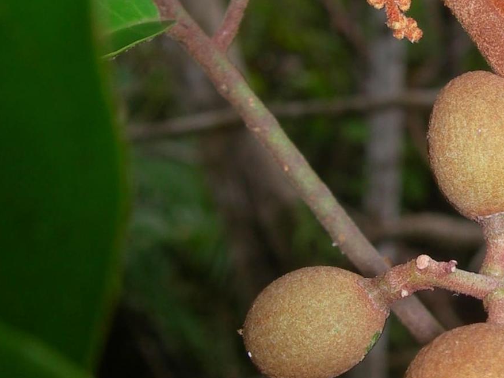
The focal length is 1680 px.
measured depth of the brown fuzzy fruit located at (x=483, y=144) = 210mm
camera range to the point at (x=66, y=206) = 144mm
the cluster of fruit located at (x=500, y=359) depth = 197mm
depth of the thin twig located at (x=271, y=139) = 230mm
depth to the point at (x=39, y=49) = 140mm
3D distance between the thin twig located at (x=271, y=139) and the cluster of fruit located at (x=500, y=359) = 52mm
